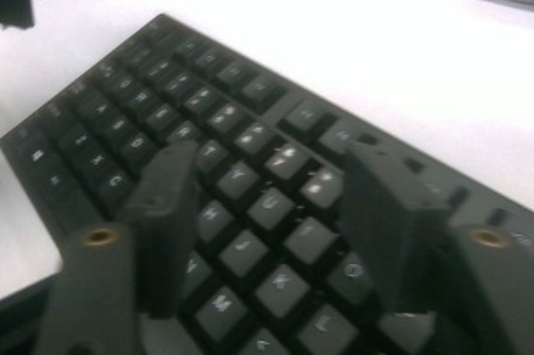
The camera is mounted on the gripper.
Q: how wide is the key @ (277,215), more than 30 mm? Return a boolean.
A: False
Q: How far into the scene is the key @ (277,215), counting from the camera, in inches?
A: Around 5.5 in.
